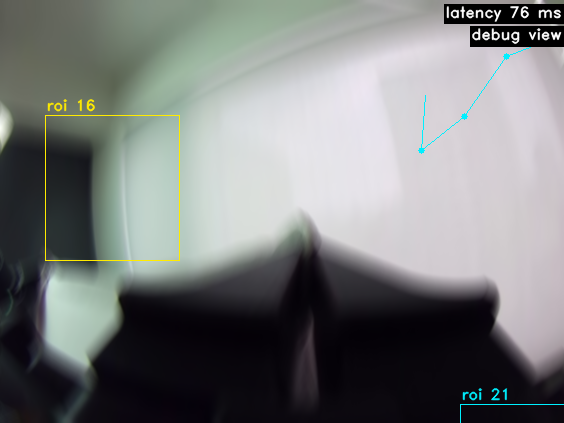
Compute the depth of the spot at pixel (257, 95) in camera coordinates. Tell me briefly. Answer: Approximately 757 mm.
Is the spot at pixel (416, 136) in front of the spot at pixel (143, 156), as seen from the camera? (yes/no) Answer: Yes
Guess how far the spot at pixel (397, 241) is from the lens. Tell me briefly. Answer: Looks like 594 mm.
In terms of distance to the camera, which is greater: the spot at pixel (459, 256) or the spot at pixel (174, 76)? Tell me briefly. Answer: The spot at pixel (174, 76) lies farther out.
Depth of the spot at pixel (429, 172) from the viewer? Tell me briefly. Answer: Around 546 mm.
